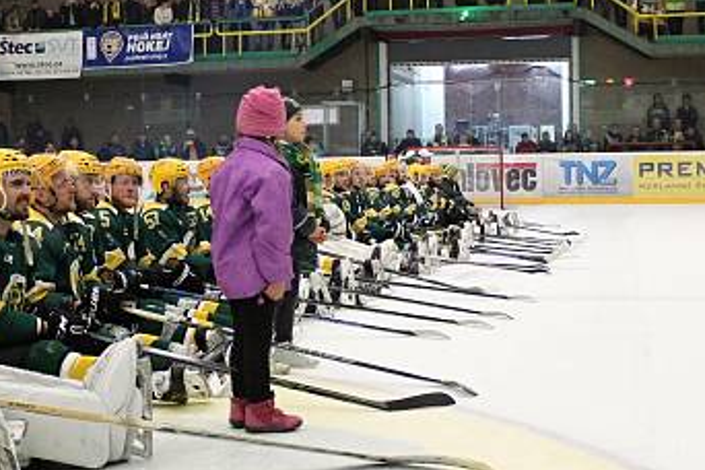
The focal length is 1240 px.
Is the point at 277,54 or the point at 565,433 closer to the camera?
the point at 565,433

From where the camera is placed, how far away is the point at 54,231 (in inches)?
205

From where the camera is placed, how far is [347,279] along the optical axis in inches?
362

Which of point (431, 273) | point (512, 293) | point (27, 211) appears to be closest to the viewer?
point (27, 211)

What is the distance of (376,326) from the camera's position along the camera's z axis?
24.8 feet

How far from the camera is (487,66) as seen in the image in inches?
1044

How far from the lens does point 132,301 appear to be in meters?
5.99

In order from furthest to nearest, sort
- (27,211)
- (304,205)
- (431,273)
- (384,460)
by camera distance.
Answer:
(431,273), (304,205), (27,211), (384,460)

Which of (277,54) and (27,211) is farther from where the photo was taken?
(277,54)

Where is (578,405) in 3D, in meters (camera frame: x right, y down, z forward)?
(0.96, 0.73, 5.40)

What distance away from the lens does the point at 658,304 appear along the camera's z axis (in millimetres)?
8740

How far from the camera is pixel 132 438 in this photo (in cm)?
442

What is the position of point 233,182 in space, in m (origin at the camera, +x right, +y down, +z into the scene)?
(-0.46, -0.20, 4.82)

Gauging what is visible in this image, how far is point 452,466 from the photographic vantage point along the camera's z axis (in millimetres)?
4209

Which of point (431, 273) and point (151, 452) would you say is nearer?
point (151, 452)

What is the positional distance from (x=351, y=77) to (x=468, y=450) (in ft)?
76.0

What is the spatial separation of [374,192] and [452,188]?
2.88 metres

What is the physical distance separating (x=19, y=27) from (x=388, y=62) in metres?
8.52

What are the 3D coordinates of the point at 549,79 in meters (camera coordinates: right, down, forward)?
(3.90, -3.11, 25.42)

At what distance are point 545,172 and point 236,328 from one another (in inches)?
718

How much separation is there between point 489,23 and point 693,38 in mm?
3994

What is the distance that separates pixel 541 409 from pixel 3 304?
89.8 inches

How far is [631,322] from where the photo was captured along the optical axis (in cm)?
791
